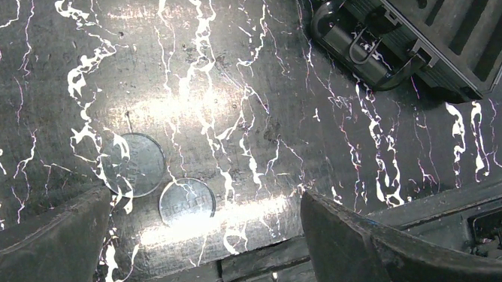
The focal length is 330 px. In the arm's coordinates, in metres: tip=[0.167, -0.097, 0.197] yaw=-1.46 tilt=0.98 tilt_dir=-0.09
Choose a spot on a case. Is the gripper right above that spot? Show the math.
Case: pixel (430, 25)
Going straight down, the gripper lands at: (153, 187)
Error right in the image ≈ 0.306 m
Error up in the image ≈ 0.184 m
Image right, in the arm's axes = (cos(yaw), sin(yaw)) = (cos(-1.46), sin(-1.46)) = (0.111, -0.994)
Image up, in the arm's axes = (-sin(yaw), cos(yaw)) = (0.994, 0.111)
Move = error right · image right + error up · image up = 0.306 · (0.111, -0.994) + 0.184 · (0.994, 0.111) = (0.217, -0.284) m
New position = tip + move = (0.167, -0.097) + (0.217, -0.284) = (0.384, -0.381) m
Distance to move = √(0.217² + (-0.284)²) = 0.357 m
Lined up (within 0.02 m)? 0.357 ≥ 0.02, so no
